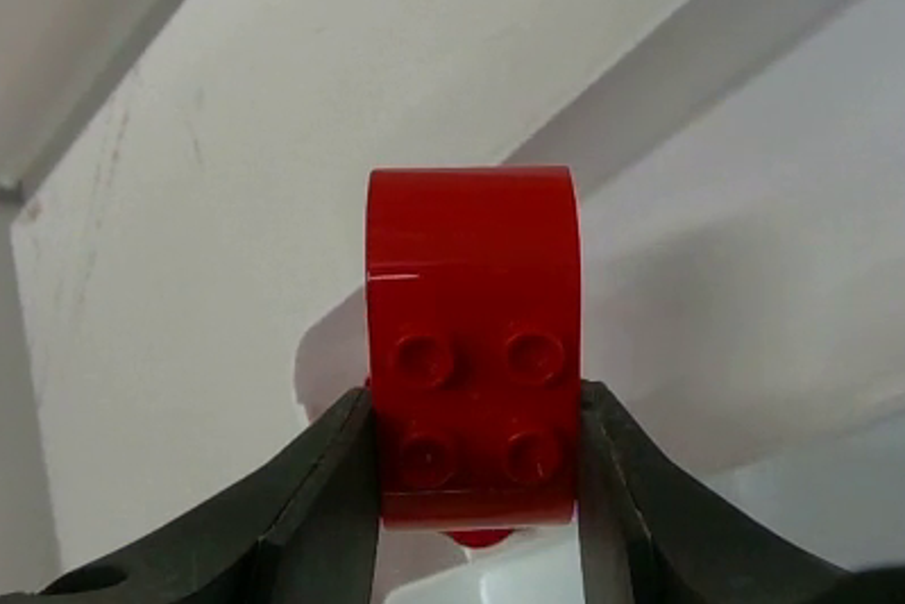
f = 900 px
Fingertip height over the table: 2.9 in.
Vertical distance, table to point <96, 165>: 0.0 in.
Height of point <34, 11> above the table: 1.8 in.
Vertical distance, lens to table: 6.8 in.
